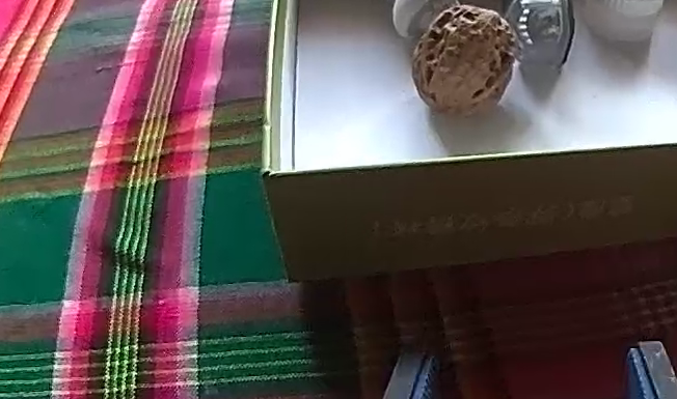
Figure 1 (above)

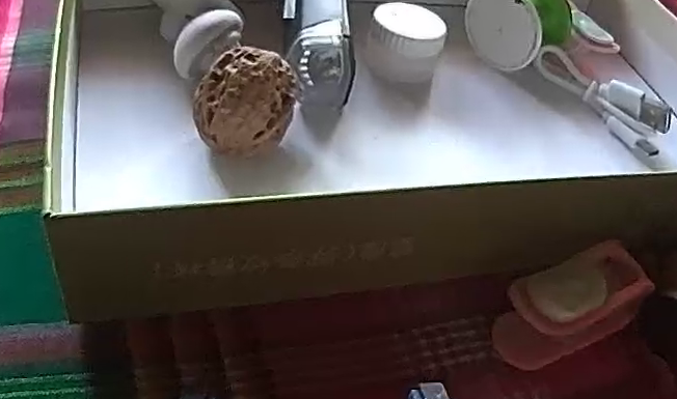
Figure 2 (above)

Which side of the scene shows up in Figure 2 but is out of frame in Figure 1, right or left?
Right
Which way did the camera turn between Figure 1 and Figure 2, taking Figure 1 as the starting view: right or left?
Right
